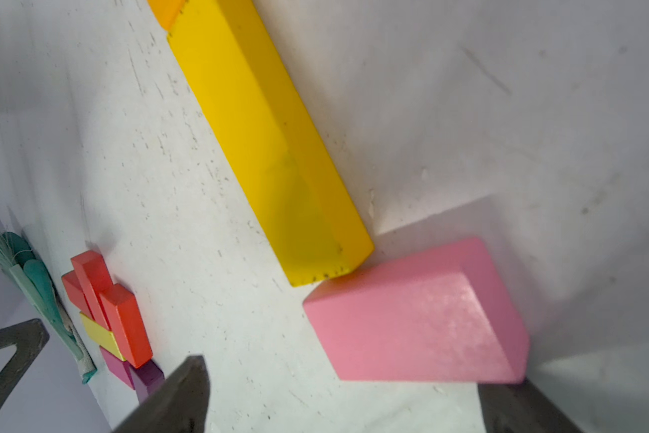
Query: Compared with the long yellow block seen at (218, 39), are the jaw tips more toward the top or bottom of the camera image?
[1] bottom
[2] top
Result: 1
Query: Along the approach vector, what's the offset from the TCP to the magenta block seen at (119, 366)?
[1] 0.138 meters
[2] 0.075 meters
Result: 1
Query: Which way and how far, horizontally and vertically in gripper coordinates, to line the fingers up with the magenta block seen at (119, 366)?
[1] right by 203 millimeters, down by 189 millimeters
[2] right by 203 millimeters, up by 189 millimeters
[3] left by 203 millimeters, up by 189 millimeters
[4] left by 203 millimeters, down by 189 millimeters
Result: 4
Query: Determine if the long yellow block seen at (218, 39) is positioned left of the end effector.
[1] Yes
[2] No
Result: 1
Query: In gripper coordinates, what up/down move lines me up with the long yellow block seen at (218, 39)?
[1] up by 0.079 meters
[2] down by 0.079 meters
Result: 1
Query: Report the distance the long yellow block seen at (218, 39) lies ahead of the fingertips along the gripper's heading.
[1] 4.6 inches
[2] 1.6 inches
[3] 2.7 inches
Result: 2
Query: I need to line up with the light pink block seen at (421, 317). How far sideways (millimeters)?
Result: Right by 20 millimeters.
